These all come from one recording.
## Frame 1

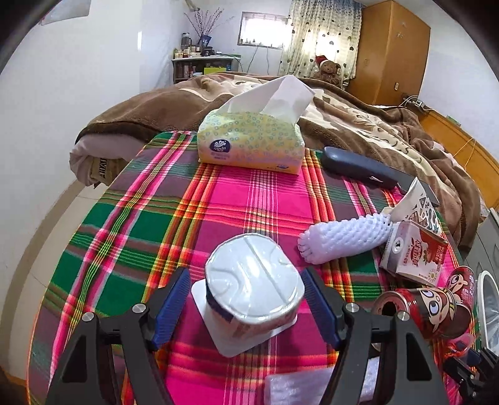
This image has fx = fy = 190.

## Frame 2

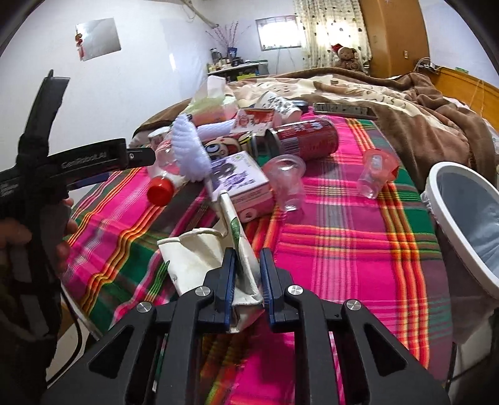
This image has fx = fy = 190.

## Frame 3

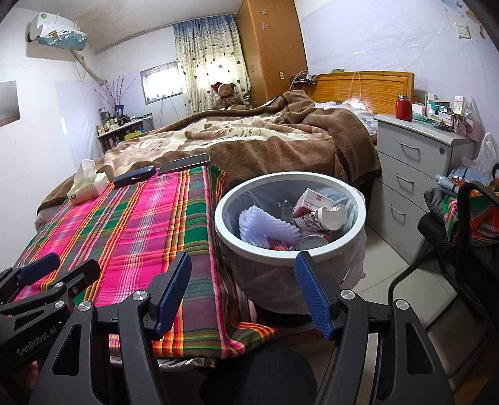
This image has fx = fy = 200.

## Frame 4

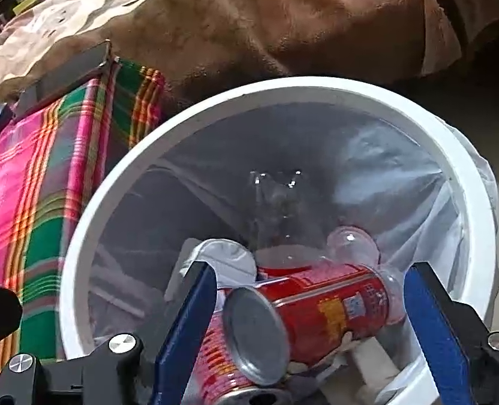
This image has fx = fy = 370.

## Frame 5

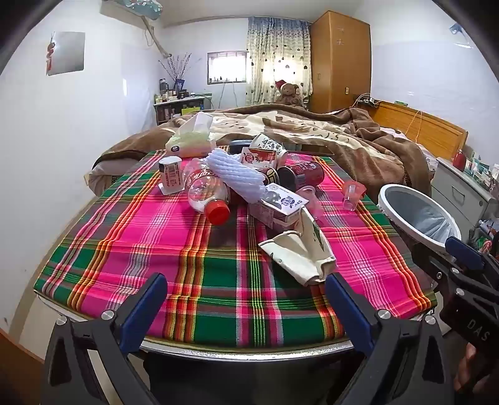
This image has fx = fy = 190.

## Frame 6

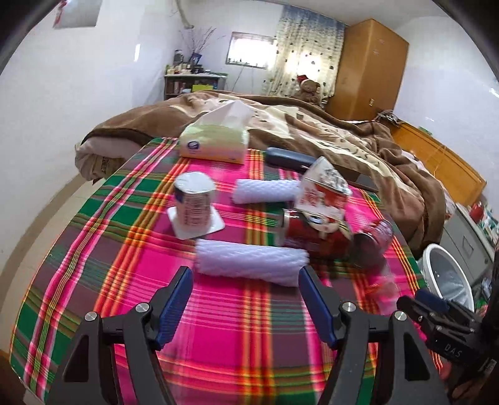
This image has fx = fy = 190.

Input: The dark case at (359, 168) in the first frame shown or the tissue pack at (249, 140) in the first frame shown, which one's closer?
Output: tissue pack
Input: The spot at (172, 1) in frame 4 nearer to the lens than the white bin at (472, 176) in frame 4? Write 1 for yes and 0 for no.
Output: 0
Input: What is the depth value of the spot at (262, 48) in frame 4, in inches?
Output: 21.8
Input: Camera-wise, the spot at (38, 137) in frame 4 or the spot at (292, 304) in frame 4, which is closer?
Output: spot at (292, 304) in frame 4
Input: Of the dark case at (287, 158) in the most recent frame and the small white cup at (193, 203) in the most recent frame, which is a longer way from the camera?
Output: dark case
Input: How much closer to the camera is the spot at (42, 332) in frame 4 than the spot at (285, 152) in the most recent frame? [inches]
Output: 8.0
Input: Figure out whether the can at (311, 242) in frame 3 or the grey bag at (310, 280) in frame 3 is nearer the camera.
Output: grey bag
